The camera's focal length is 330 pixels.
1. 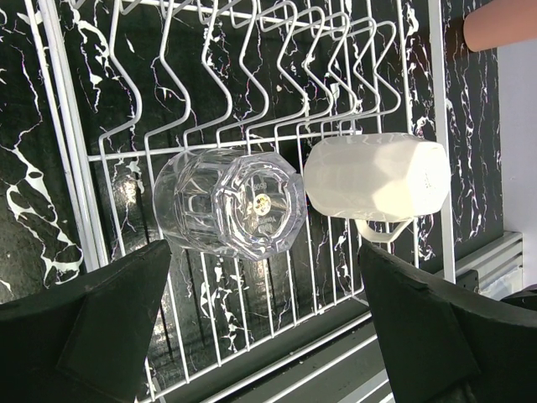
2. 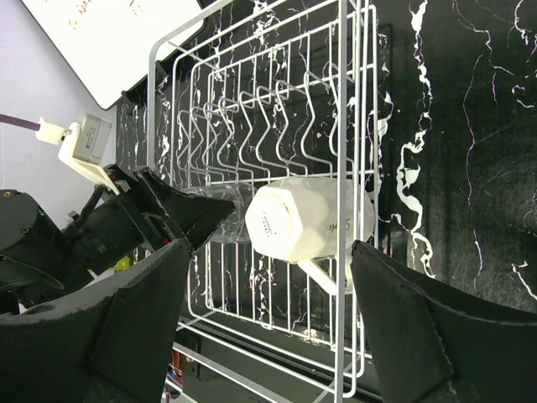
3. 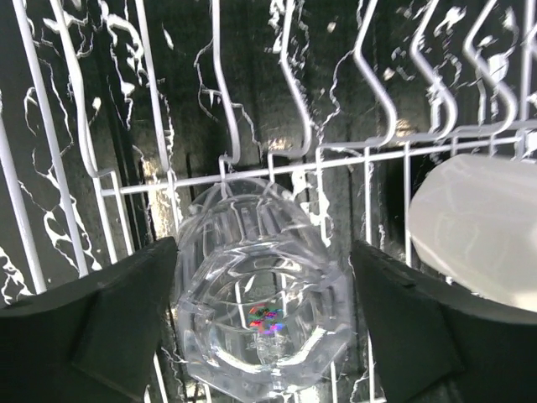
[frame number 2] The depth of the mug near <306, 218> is twenty-six centimetres.
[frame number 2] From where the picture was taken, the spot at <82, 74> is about seventy-three centimetres away.
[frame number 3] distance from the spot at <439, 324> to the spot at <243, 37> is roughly nineteen centimetres
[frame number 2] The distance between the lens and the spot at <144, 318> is ten centimetres.
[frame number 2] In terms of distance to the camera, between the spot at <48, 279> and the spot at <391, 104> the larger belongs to the spot at <391, 104>.
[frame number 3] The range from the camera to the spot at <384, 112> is twenty-two centimetres.
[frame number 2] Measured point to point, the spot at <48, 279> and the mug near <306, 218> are twenty-two centimetres apart.
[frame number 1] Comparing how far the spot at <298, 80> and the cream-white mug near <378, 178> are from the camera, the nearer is the cream-white mug near <378, 178>.
